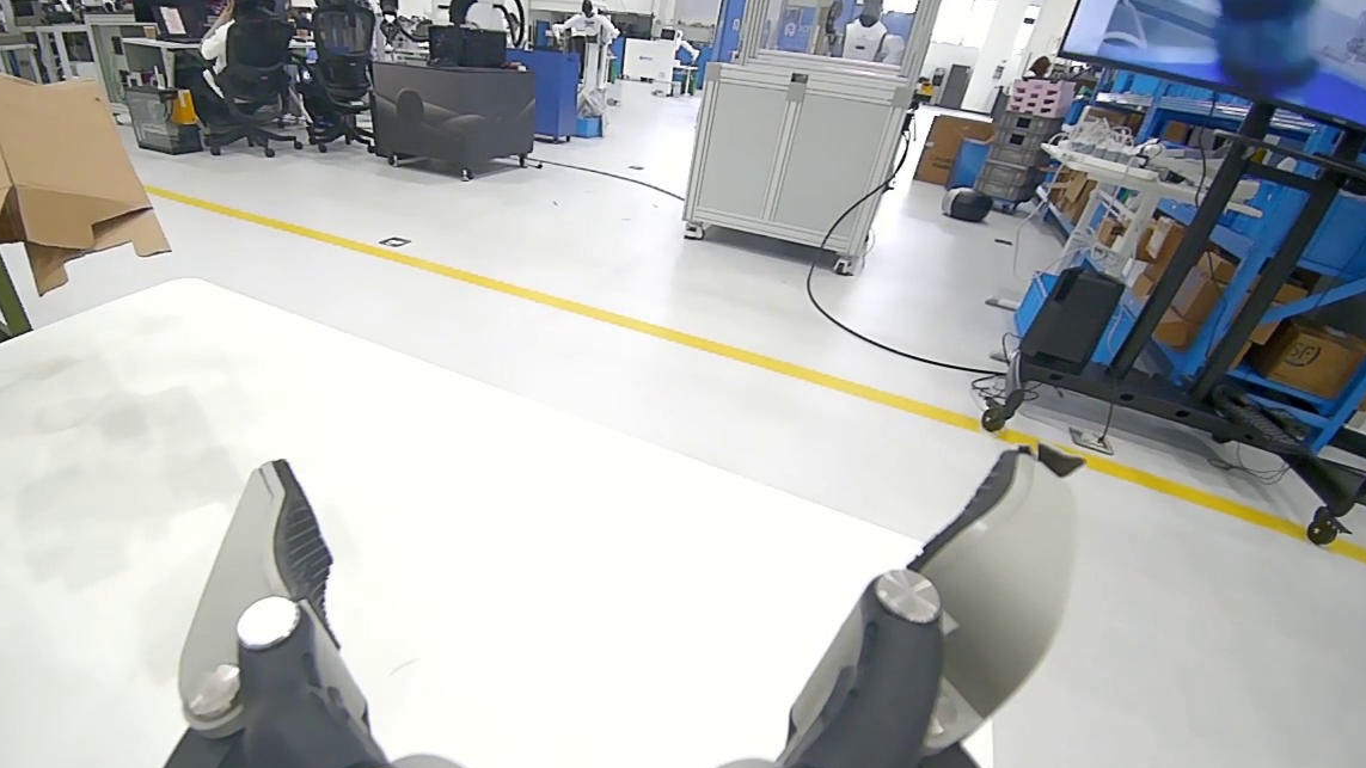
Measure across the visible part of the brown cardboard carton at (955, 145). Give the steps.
Actual span ≈ 59.1 cm
Edges: (943, 184), (965, 117)
Apparent span = √((965 − 943)² + (184 − 117)²) = 71 px
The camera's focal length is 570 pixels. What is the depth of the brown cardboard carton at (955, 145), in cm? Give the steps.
Distance from the camera = focal length × actual span ÷ apparent span = 570 × 59.1 ÷ 71 = 474.5 cm
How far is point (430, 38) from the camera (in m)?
3.24
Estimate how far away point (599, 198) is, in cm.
358.8
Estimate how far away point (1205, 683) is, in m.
1.06
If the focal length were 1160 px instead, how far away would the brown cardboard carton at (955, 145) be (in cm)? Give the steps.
Distance from the camera = focal length × actual span ÷ apparent span = 1160 × 59.1 ÷ 71 = 965.6 cm
